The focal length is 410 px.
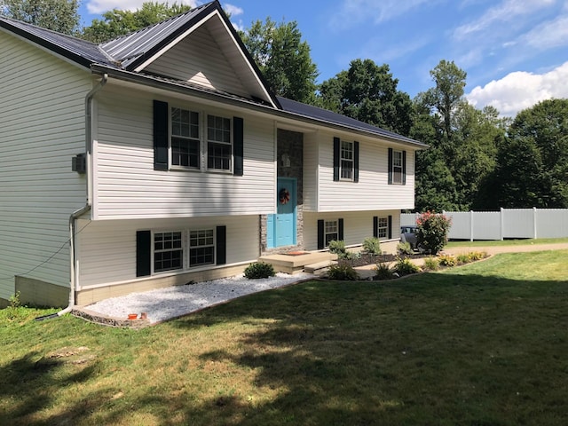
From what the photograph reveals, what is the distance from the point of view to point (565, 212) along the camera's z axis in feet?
81.3

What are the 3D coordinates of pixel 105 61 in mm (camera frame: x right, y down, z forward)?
(-3930, -3326, 8953)

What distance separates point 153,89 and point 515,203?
3734 centimetres

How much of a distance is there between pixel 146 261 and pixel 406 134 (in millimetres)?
33343

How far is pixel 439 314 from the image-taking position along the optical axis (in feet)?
24.7

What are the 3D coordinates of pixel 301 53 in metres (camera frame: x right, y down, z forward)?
(1.57, -14.42, 36.88)

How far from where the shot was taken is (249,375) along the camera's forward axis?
503 centimetres

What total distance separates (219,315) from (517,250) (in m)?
15.2

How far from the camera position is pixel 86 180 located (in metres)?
8.59

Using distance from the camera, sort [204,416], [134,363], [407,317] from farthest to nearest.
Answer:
[407,317], [134,363], [204,416]

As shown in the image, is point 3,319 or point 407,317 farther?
point 3,319

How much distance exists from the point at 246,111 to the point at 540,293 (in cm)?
846

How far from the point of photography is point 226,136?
1111 centimetres

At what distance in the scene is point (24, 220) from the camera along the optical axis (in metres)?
10.4

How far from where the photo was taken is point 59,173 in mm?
9305

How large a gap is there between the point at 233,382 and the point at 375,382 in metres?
1.67

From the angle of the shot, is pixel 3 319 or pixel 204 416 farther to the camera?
pixel 3 319

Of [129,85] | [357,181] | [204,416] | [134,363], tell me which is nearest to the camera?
[204,416]

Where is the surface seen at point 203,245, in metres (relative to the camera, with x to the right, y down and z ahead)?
(-2.29, 0.92, 11.63)

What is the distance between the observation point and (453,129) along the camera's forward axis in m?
45.7

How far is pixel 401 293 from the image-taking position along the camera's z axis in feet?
31.0

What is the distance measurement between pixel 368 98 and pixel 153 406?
3783cm
